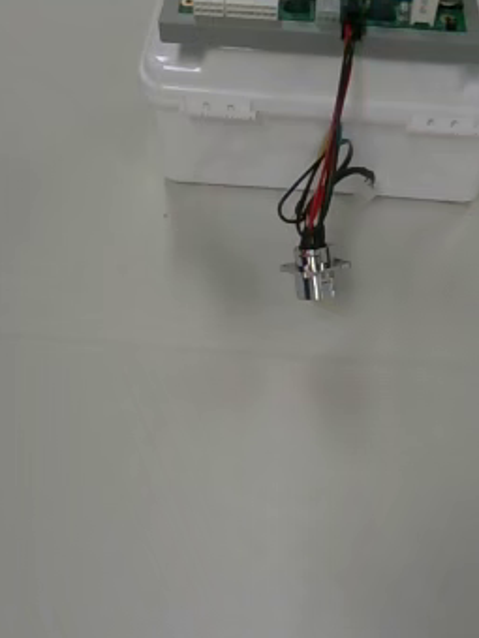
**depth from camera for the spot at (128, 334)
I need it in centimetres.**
48

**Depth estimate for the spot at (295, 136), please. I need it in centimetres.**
47

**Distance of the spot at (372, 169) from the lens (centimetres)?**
50

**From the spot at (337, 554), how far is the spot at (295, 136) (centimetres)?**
26

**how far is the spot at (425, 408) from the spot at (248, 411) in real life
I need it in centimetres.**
11

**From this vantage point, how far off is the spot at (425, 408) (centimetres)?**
45

